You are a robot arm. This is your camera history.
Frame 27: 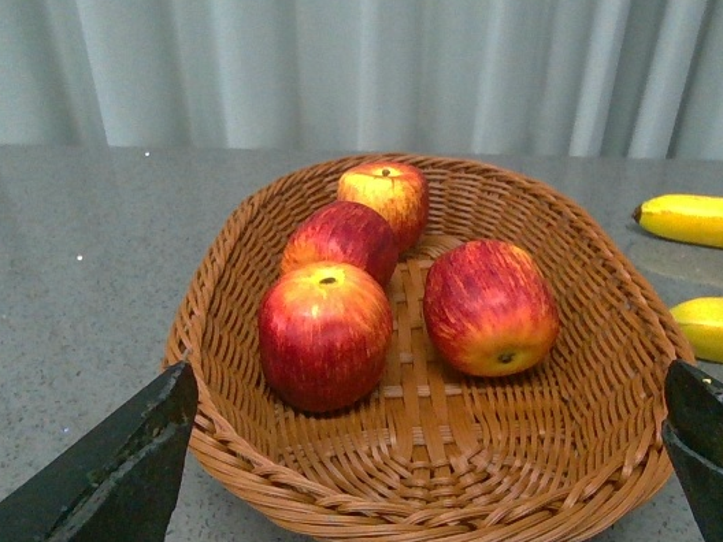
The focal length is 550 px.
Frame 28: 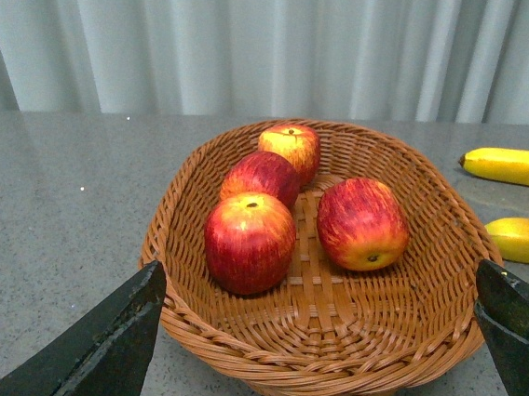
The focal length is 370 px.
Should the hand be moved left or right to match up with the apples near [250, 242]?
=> Left.
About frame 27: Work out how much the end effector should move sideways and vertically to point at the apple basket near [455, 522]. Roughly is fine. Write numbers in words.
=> Right by one inch, down by three inches.
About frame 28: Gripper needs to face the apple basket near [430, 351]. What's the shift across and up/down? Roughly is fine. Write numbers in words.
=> Right by two inches, down by three inches.
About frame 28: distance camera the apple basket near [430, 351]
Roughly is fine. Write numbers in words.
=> Seven inches.
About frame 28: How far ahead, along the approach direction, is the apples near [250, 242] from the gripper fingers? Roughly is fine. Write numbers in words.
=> Five inches.
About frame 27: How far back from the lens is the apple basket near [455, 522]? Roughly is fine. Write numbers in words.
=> Seven inches.
